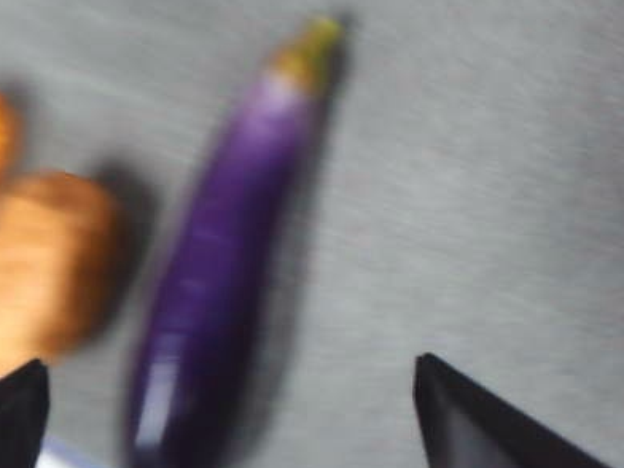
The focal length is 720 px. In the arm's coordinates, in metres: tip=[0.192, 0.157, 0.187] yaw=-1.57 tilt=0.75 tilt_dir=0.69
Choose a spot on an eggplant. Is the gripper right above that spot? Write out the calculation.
Eggplant: at (226, 249)
Going straight down, the gripper lands at: (459, 362)
Offset right in the picture ≈ -0.077 m
Offset up in the picture ≈ 0.041 m
Picture right, in the arm's axes = (cos(yaw), sin(yaw)) = (cos(-1.57), sin(-1.57)) = (0.001, -1.000)
Picture up, in the arm's axes = (-sin(yaw), cos(yaw)) = (1.000, 0.001)
Move = offset right · picture right + offset up · picture up = -0.077 · (0.001, -1.000) + 0.041 · (1.000, 0.001) = (0.041, 0.077) m
New position = tip + move = (0.192, 0.157) + (0.041, 0.077) = (0.233, 0.234) m
Length of the move = √(0.041² + 0.077²) = 0.087 m
Lined up (within 0.02 m)? 0.087 ≥ 0.02, so no
